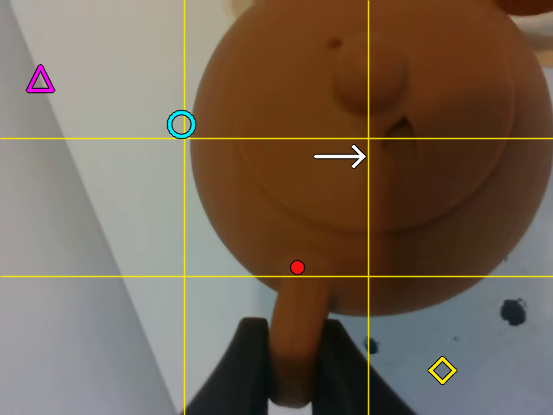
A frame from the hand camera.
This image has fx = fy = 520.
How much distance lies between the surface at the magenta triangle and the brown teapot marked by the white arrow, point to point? 411 millimeters.
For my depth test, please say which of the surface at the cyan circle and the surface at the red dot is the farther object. The surface at the cyan circle.
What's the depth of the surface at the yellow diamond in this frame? 222 millimeters.
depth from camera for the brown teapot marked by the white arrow 101 millimeters.
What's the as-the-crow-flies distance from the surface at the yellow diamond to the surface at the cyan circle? 194 millimeters.
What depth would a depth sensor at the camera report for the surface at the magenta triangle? 438 millimeters.
